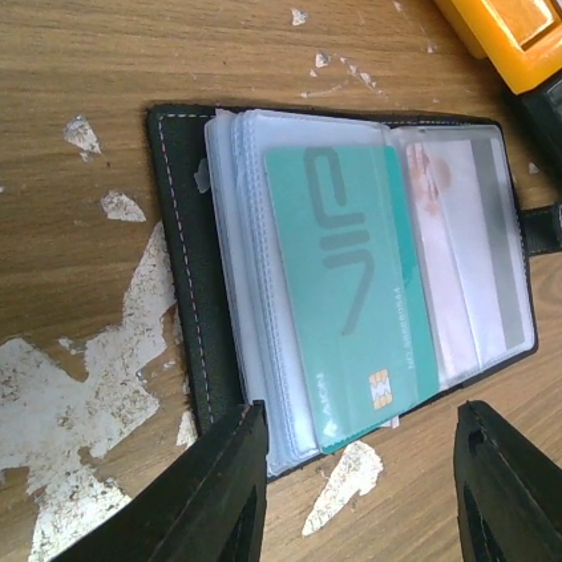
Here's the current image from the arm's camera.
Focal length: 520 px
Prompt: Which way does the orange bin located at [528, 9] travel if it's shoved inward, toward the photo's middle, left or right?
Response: left

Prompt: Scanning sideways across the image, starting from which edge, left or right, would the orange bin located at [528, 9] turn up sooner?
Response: right

